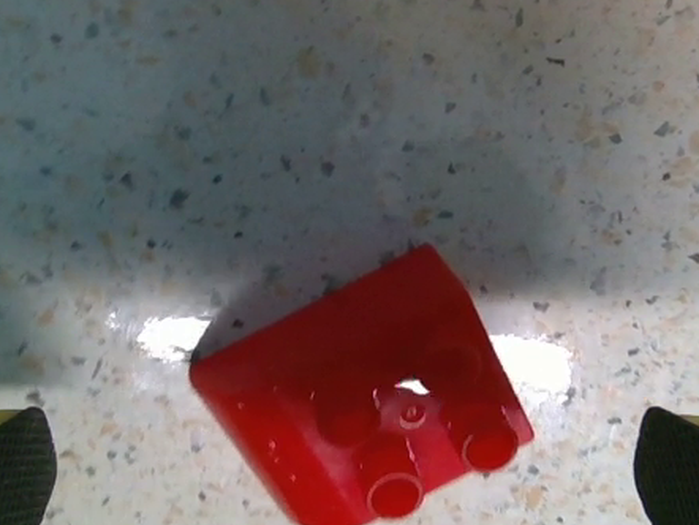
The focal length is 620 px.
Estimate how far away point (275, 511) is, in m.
0.120
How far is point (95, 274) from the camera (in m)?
0.100
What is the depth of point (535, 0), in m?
0.096
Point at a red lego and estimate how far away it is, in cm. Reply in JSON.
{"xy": [370, 397], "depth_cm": 9.5}
